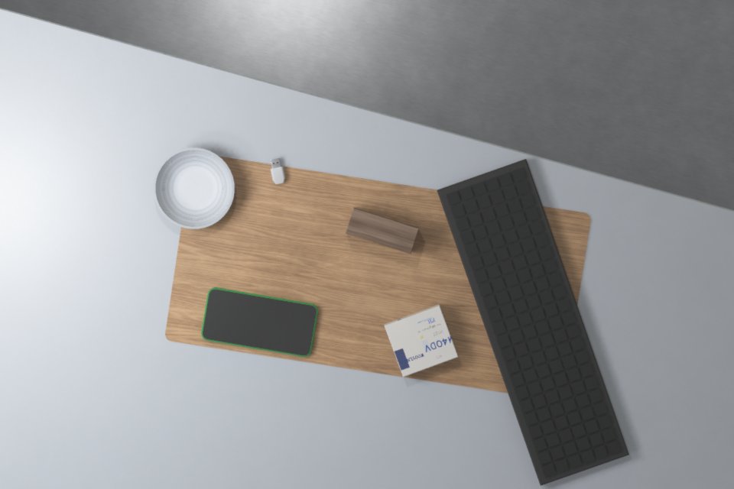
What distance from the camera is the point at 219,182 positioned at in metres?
2.740

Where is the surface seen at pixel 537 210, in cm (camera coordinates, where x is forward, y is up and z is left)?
(273.5, 4.7, -23.5)

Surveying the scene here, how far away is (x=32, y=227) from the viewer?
2.751m

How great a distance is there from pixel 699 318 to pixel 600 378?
16.2 cm

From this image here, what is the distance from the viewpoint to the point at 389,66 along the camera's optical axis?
3437mm

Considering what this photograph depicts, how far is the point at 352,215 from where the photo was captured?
270.3 cm

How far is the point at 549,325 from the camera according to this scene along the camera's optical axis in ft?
8.997

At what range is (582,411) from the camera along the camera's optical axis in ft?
9.004

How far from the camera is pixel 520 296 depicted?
273.7 cm

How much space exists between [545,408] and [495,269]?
20.5cm

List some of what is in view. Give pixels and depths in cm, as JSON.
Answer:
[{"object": "block", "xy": [382, 230], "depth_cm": 270.4}, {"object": "keyboard", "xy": [533, 322], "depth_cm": 274.2}]

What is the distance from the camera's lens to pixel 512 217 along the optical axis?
2733mm

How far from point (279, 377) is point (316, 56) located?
848 millimetres

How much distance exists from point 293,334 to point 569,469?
424mm

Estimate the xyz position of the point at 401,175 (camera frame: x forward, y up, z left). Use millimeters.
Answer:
(2748, 96, -47)
